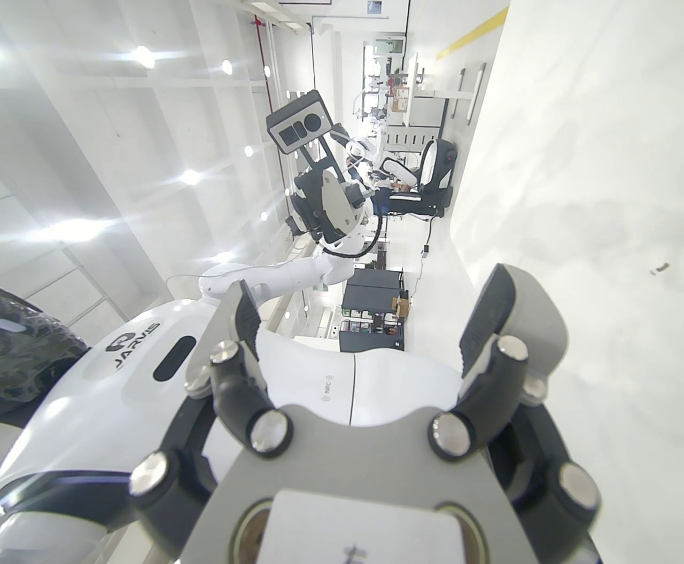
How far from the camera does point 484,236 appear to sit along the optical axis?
0.42 m

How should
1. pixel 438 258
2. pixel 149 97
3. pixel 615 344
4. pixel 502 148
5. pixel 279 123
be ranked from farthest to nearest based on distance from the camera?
pixel 149 97 > pixel 438 258 > pixel 502 148 > pixel 279 123 > pixel 615 344

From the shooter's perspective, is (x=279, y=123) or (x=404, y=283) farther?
(x=404, y=283)

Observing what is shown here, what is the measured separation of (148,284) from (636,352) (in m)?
5.46

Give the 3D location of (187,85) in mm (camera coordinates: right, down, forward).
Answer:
(-3103, -3174, 4231)

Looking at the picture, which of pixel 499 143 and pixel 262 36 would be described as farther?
pixel 262 36

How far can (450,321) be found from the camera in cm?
244.9

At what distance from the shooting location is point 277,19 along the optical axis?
5.58m

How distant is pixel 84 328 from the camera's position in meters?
3.30

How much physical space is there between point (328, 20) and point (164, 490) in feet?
25.76

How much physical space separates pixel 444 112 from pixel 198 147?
442.3 centimetres

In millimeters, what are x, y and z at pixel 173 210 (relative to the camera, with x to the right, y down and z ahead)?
(-3311, -930, 4162)

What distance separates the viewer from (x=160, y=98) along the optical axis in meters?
3.85

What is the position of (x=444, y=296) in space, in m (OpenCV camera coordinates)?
(0.941, 0.378, 2.734)

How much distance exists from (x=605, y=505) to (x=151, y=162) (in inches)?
211.28

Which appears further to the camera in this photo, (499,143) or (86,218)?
(86,218)

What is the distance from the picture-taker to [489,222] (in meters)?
0.41

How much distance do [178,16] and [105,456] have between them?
21.236 feet

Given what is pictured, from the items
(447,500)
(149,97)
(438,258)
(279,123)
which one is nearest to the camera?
(447,500)

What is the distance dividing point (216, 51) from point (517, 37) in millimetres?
6651

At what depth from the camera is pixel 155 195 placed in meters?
3.86

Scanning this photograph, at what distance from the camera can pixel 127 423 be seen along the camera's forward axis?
28.9 cm

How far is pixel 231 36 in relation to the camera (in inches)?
198.69
